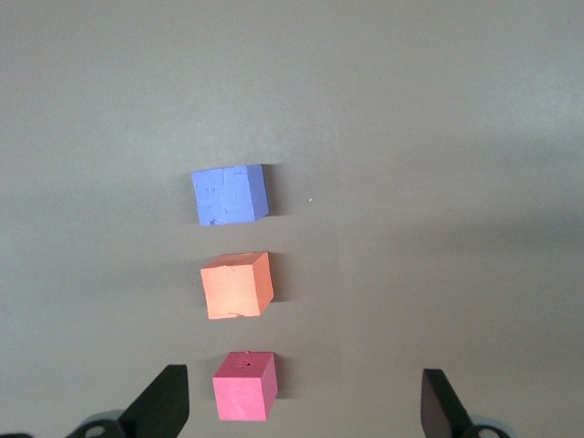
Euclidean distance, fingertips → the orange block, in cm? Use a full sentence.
Measured at the fingertips, my distance to the orange block is 28.9 cm.
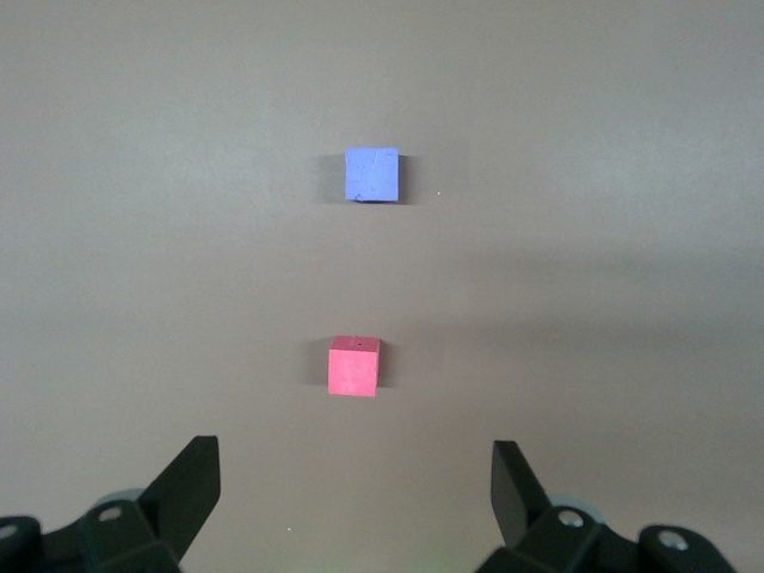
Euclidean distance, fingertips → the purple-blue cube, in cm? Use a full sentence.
Measured at the fingertips, my distance to the purple-blue cube is 42.3 cm.
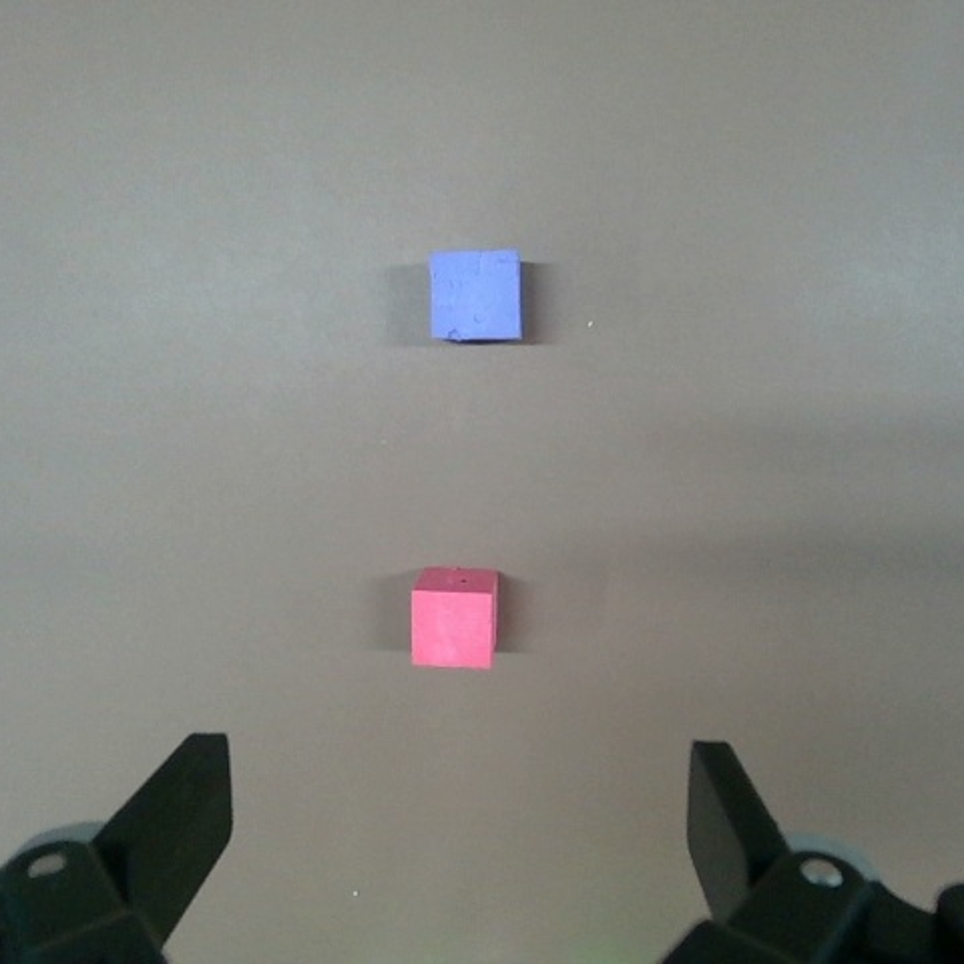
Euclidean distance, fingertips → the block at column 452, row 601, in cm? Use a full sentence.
Measured at the fingertips, my distance to the block at column 452, row 601 is 41.5 cm.
